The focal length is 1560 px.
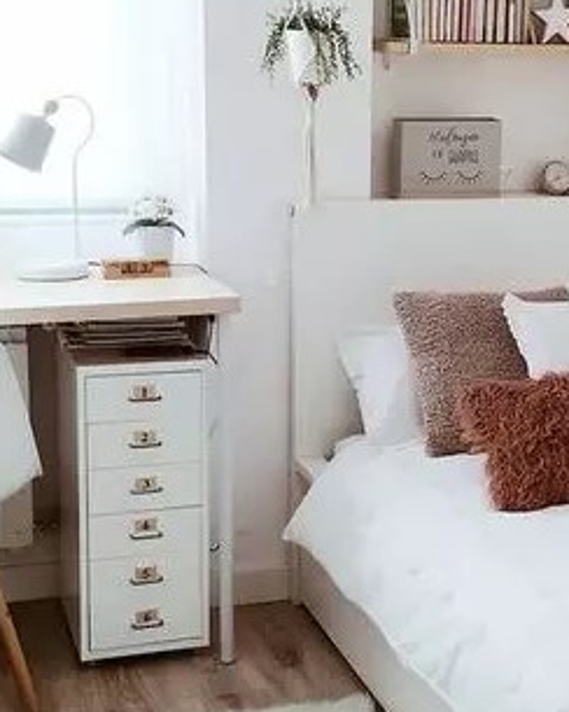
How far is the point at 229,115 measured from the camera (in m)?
3.79

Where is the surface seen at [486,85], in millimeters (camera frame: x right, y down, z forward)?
(540, -727, 4129)

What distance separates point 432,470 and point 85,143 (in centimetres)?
123

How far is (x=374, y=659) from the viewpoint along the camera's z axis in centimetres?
335

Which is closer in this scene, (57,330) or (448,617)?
(448,617)

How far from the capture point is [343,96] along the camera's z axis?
3858 mm

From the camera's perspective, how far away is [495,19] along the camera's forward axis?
3.93 m

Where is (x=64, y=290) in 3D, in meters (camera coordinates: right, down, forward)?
(-0.49, -0.15, 3.56)

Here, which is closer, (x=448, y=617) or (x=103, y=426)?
(x=448, y=617)

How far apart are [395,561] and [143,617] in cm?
75

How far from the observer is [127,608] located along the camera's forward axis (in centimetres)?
357

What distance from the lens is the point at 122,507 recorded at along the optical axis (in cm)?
352

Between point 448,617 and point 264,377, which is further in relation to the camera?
point 264,377

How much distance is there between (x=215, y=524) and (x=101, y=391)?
24.3 inches

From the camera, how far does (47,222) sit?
12.9ft

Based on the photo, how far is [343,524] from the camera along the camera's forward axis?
342 cm

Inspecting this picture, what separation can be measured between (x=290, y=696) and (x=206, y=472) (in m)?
0.53

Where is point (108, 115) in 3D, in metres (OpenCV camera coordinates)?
(-0.44, -0.60, 3.94)

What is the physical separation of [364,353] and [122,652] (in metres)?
0.90

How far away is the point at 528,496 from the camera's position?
3126 millimetres

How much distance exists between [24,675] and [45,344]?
3.12ft
